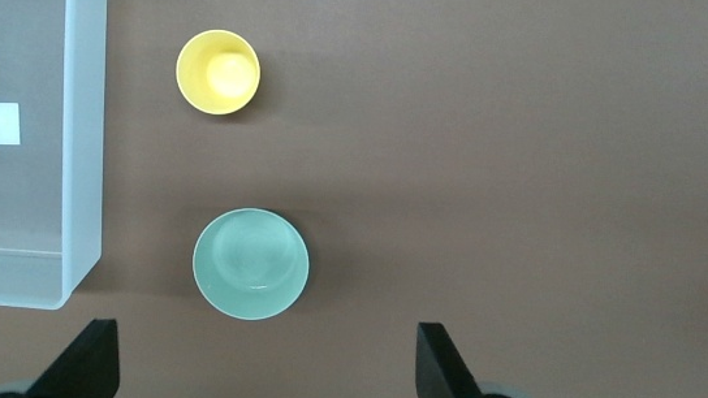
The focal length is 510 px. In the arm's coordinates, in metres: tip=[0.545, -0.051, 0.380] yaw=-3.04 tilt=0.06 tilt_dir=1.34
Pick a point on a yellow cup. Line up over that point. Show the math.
Yellow cup: at (217, 68)
Spot straight below the gripper: (299, 146)
Error right in the image ≈ -0.087 m
Error up in the image ≈ 0.086 m
Image right, in the arm's axes = (cos(yaw), sin(yaw)) = (cos(-3.04), sin(-3.04)) = (-0.995, -0.101)
Image up, in the arm's axes = (-sin(yaw), cos(yaw)) = (0.101, -0.995)
Move = error right × image right + error up × image up = -0.087 × (-0.995, -0.101) + 0.086 × (0.101, -0.995) = (0.095, -0.077) m
Target = tip + move = (0.545, -0.051) + (0.095, -0.077) = (0.640, -0.128) m
Length of the move = √(0.095² + (-0.077)²) = 0.122 m
Lined up already (within 0.02 m)? 0.122 ≥ 0.02, so no
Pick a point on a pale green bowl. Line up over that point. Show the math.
Pale green bowl: at (250, 254)
Spot straight below the gripper: (299, 146)
Error right in the image ≈ -0.058 m
Error up in the image ≈ -0.122 m
Image right, in the arm's axes = (cos(yaw), sin(yaw)) = (cos(-3.04), sin(-3.04)) = (-0.995, -0.101)
Image up, in the arm's axes = (-sin(yaw), cos(yaw)) = (0.101, -0.995)
Move = error right × image right + error up × image up = -0.058 × (-0.995, -0.101) + (-0.122) × (0.101, -0.995) = (0.045, 0.127) m
Target = tip + move = (0.545, -0.051) + (0.045, 0.127) = (0.590, 0.076) m
Length of the move = √(0.045² + 0.127²) = 0.135 m
Lined up already (within 0.02 m)? 0.135 ≥ 0.02, so no
